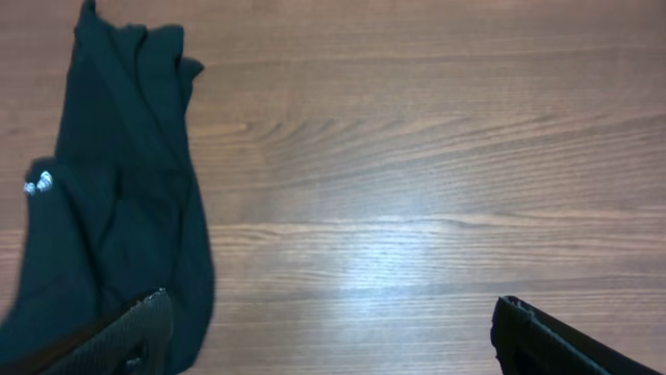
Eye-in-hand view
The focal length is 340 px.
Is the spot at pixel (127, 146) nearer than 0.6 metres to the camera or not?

yes

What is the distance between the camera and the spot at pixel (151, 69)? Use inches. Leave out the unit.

15.5

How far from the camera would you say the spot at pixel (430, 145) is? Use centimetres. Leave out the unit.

39.1

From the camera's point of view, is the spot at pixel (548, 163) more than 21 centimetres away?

yes

